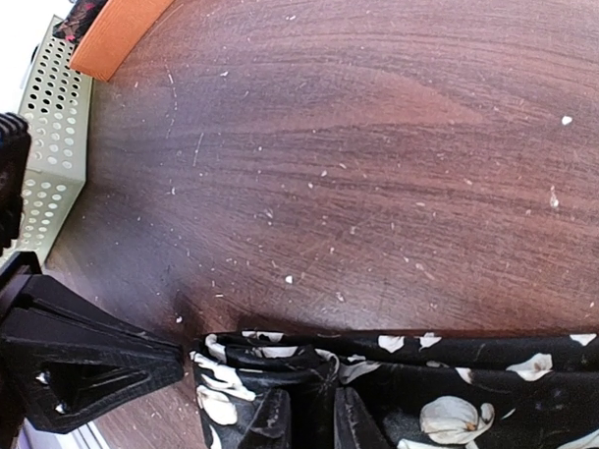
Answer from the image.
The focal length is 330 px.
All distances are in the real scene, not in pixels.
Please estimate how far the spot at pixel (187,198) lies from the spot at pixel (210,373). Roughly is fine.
0.10 m

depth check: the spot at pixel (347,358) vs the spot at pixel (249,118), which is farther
The spot at pixel (249,118)

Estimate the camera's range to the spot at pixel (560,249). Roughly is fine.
0.07 m

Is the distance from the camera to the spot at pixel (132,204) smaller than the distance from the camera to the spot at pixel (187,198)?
No

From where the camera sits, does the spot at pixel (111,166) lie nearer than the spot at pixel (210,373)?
No

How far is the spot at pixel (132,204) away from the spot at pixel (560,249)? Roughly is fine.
0.23 m

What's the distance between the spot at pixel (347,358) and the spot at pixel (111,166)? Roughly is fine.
0.23 m

